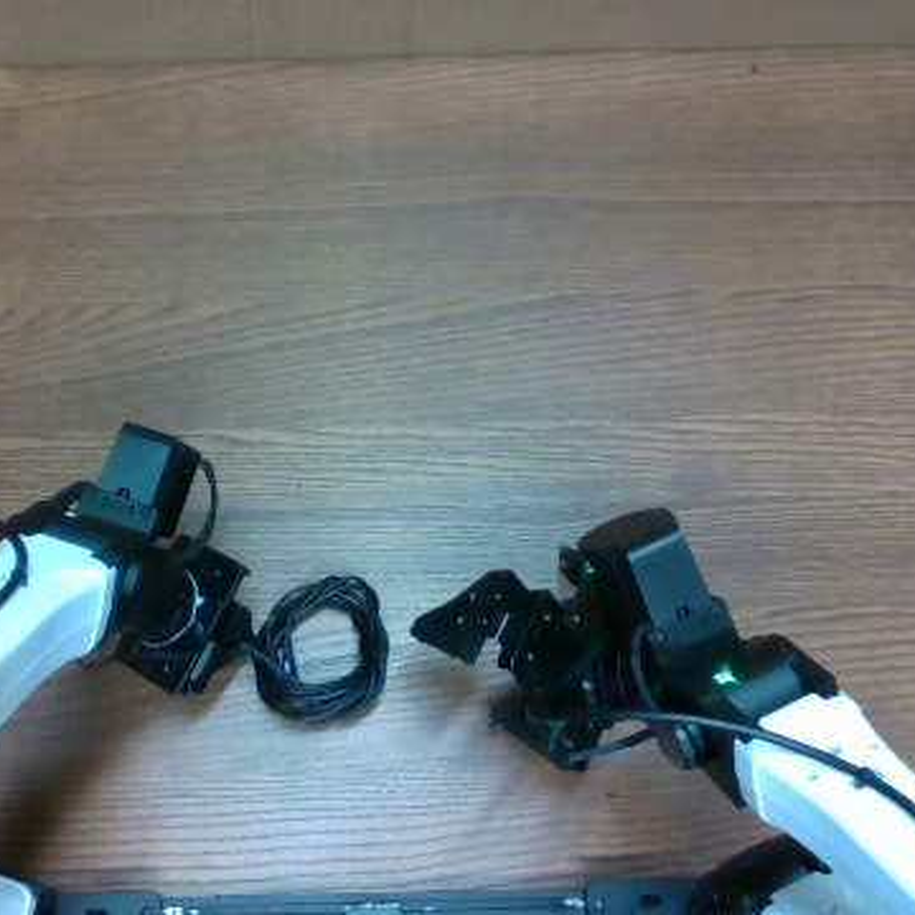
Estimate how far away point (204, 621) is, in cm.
79.1
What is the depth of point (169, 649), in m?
0.79
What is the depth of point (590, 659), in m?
0.72
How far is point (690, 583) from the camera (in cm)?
65.7
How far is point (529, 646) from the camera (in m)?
0.75
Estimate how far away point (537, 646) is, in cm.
75.1
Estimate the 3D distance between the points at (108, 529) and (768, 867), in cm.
44.0
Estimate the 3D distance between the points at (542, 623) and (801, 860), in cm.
20.3
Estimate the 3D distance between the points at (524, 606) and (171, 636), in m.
0.23
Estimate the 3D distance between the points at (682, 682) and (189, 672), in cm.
32.8
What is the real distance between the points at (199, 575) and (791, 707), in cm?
39.5
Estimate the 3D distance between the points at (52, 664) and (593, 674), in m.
0.34
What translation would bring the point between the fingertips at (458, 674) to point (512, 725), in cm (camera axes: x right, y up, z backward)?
3.8, -3.6, 0.2
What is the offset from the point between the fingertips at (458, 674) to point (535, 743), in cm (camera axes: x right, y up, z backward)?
5.0, -4.3, 2.7
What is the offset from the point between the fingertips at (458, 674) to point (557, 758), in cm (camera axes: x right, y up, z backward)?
6.2, -4.9, 4.7
